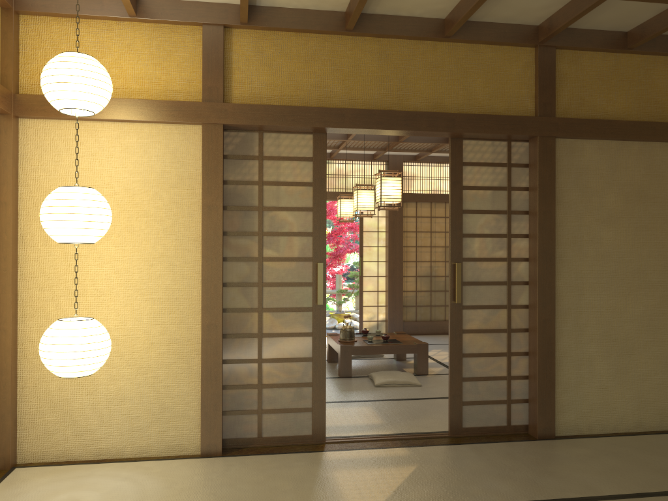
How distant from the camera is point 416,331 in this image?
966cm

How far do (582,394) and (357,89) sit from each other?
282cm

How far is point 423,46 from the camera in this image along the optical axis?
13.7 feet

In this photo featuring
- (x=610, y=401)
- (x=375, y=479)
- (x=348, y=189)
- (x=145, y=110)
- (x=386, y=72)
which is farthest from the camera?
(x=348, y=189)

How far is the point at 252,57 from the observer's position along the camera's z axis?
398 cm

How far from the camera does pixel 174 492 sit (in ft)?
10.7

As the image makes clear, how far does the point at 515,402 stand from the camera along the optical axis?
14.5 ft

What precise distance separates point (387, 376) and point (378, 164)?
178 inches

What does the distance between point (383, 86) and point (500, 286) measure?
5.68ft

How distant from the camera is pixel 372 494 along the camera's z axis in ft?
10.7

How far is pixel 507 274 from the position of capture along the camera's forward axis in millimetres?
4404

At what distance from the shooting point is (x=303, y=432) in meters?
4.16

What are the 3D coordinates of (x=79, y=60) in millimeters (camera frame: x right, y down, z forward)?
(-1330, -992, 3028)

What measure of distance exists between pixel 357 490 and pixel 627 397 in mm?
2409

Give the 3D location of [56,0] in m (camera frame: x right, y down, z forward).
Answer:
(-1.78, -1.60, 3.72)

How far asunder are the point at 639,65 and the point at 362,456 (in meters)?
3.59

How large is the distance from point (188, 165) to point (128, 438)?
1866mm

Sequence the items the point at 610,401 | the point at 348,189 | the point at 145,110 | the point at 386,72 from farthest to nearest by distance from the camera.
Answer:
the point at 348,189, the point at 610,401, the point at 386,72, the point at 145,110

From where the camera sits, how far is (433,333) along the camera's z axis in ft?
31.8

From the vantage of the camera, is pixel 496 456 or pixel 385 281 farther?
pixel 385 281

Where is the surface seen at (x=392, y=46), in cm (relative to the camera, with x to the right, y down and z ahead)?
(42, -146, 414)

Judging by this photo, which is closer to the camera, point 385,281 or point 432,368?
point 432,368

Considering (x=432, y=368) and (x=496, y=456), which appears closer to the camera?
(x=496, y=456)
